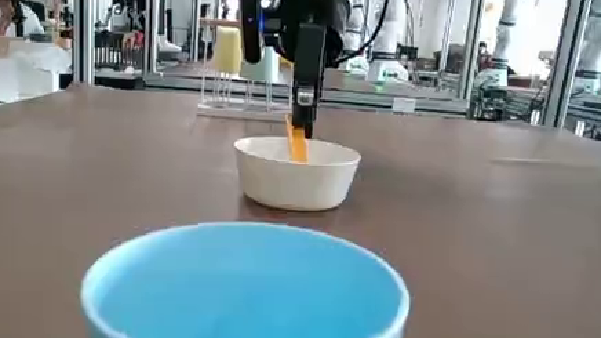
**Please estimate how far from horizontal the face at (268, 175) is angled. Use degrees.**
79 deg.

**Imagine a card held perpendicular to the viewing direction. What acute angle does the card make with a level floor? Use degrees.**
77 deg.

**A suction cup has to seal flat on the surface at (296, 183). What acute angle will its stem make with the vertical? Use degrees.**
81 deg.

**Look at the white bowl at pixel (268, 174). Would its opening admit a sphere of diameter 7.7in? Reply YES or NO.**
NO.

